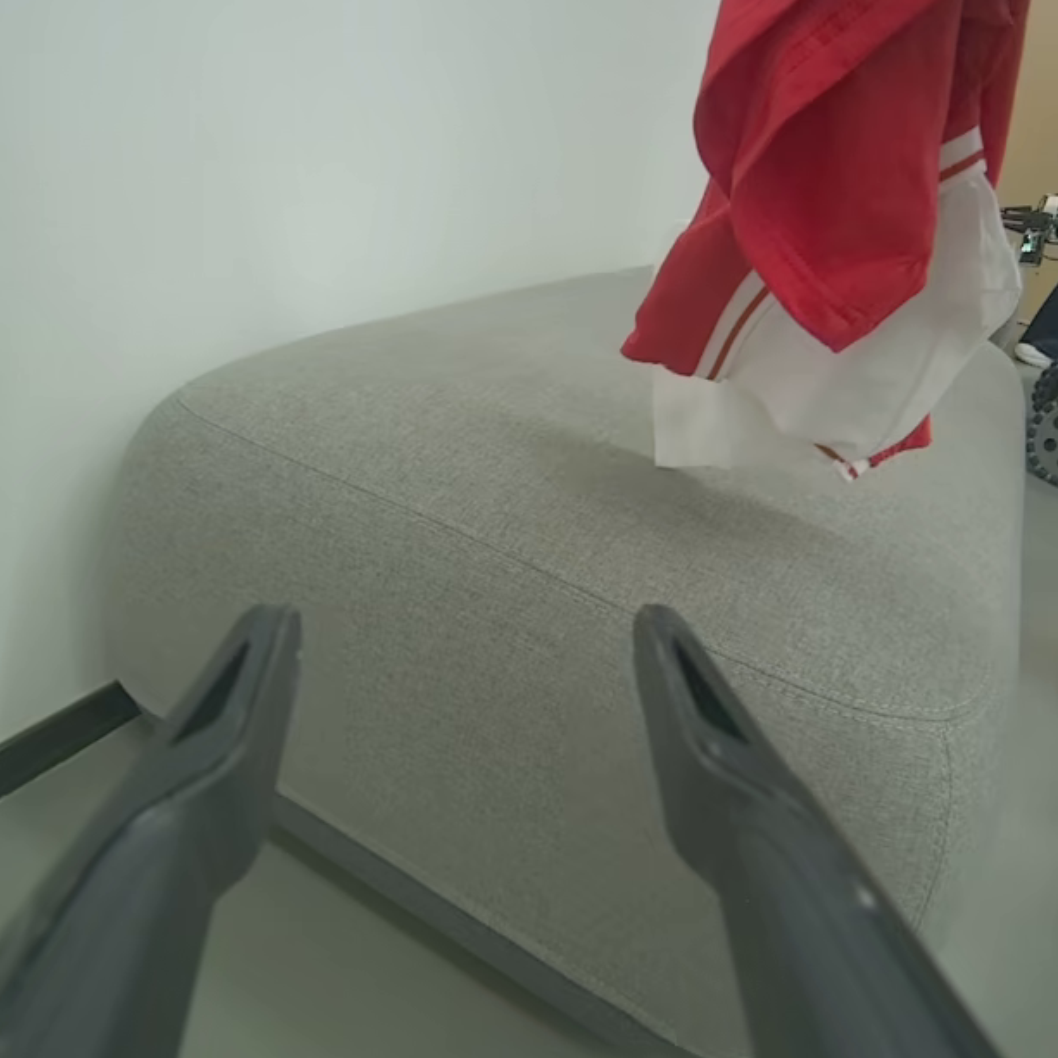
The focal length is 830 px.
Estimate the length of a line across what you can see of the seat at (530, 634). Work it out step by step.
True span ~ 54.9 cm
Endpoints: (96, 539), (1006, 740)
Apparent span = sqrt((1006 - 96)**2 + (740 - 539)**2) = 932 px
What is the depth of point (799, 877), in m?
0.072
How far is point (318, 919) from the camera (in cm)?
58.3
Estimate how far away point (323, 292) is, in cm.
68.5
